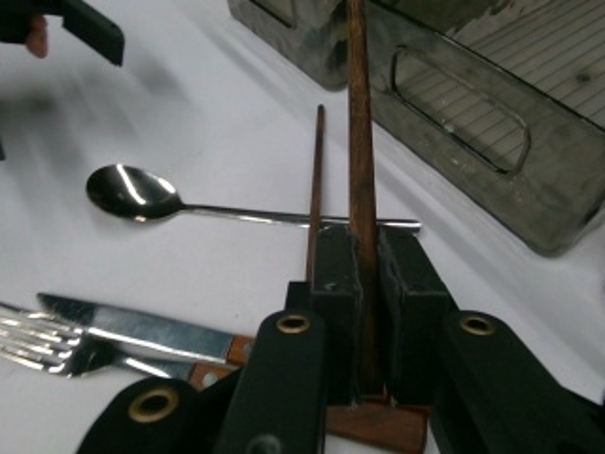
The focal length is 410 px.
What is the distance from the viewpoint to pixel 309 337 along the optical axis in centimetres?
6.5

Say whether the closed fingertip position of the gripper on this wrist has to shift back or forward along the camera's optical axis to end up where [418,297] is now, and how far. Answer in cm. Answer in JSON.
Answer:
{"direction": "back", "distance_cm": 4.1}

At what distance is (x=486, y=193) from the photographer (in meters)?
0.201

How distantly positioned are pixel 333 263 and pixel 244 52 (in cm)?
28.4

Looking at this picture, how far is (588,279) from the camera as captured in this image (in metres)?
0.183

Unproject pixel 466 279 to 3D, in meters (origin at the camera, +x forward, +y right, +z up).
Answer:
(0.191, 0.077, -0.025)

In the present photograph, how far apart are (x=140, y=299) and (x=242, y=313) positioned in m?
0.054

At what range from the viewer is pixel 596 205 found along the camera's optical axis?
0.158m

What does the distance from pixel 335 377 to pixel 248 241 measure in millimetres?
151

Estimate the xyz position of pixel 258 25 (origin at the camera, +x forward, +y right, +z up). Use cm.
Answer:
(31.7, -3.4, 15.5)

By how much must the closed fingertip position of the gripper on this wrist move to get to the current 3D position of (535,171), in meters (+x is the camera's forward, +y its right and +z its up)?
(0.056, 0.084, 0.030)

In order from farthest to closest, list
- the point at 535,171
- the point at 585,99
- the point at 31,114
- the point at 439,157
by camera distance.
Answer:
the point at 31,114
the point at 585,99
the point at 439,157
the point at 535,171

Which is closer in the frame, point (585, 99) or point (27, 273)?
point (27, 273)

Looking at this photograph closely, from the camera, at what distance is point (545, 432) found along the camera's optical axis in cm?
4.7

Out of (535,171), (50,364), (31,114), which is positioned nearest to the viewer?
(535,171)

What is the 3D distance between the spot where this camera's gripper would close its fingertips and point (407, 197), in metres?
0.120

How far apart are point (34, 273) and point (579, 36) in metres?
0.382

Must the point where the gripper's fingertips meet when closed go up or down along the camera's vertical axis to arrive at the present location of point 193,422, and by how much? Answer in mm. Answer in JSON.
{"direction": "down", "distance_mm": 20}

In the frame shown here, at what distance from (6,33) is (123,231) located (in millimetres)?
138

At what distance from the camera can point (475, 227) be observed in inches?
8.09

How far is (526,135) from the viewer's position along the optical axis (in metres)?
0.161

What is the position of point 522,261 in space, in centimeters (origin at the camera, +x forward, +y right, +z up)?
(19.2, 10.5, -1.7)

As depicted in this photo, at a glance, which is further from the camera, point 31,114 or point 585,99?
point 31,114

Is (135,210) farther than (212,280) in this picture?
Yes

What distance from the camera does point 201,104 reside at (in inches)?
11.46

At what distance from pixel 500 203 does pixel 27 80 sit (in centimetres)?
36.0

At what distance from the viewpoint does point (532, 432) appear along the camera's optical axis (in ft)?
0.154
